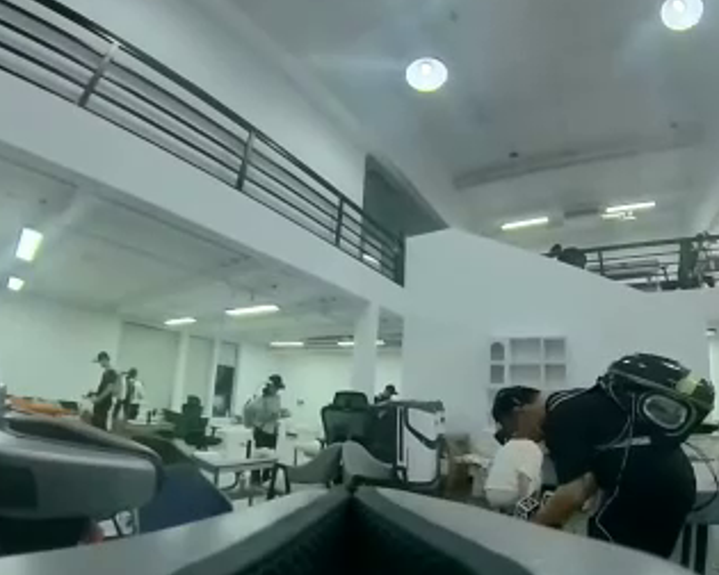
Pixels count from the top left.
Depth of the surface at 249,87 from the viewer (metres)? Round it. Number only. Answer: 4.40
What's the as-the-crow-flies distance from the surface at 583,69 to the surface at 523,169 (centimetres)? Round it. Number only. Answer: 297
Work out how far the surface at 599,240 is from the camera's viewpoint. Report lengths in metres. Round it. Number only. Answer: 9.92
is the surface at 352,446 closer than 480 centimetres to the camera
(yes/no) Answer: yes
